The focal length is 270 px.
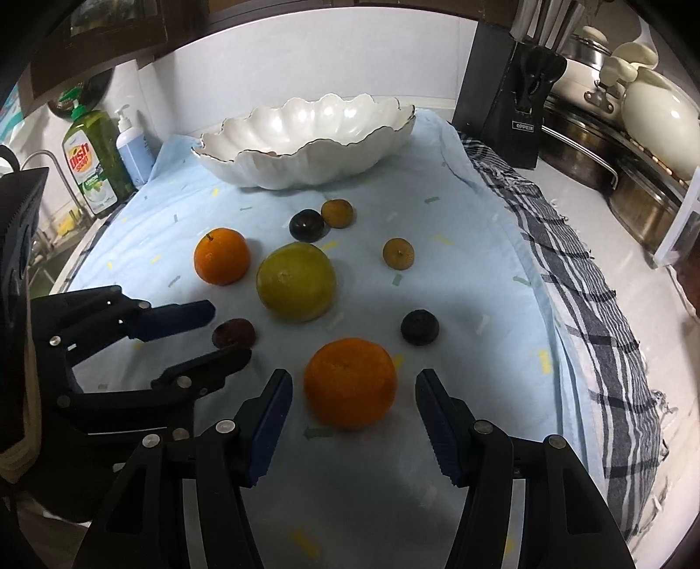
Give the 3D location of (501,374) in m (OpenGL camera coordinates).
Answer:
(0.083, -0.041, -0.132)

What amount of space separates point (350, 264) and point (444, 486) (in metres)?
0.153

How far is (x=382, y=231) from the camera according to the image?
0.693 feet

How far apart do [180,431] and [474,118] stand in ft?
1.571

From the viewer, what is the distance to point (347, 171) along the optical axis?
0.242 meters

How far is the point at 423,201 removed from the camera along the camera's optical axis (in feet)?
0.767

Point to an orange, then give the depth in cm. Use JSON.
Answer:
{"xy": [350, 382], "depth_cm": 11.0}

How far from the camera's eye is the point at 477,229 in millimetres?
202

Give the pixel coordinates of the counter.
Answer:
[612, 245]

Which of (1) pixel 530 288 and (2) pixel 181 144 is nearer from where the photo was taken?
(1) pixel 530 288

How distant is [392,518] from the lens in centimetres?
9.2

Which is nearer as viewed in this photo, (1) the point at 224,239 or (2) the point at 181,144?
(1) the point at 224,239

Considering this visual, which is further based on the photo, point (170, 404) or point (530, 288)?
point (530, 288)

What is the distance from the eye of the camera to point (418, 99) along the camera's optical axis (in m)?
0.380

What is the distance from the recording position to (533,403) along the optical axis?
11.8 cm

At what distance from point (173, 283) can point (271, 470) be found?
174mm

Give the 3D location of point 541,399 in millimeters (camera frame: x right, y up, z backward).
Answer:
(106, -56, -118)

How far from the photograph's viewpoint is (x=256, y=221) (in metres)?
0.239

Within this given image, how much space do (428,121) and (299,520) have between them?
481 mm
